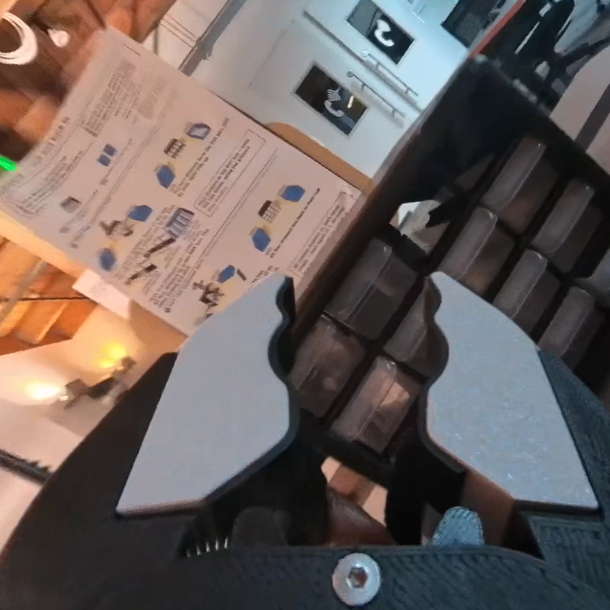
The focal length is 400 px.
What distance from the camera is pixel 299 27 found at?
4.645m

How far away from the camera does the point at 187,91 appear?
0.550 metres

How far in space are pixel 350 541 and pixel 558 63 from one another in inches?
127.93

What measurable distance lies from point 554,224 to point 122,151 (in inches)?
21.04

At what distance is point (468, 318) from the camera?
9.7cm

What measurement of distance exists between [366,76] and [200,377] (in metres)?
5.467

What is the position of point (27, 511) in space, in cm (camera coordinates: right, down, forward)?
(-4.2, 3.2, 6.7)

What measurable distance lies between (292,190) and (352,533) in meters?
0.401

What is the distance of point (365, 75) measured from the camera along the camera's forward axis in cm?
473.0

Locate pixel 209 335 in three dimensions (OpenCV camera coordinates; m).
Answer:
(-0.022, 0.007, 0.102)

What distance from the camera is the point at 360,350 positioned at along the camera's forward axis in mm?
253

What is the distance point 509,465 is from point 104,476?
0.222ft

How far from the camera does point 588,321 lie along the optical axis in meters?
0.262

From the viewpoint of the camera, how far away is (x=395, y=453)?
25.8 centimetres

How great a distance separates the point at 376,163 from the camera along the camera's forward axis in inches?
188.84

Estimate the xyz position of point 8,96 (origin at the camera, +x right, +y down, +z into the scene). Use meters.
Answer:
(-2.327, -1.673, 3.579)

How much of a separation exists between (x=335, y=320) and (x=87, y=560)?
0.195m

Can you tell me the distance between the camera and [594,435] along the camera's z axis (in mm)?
65
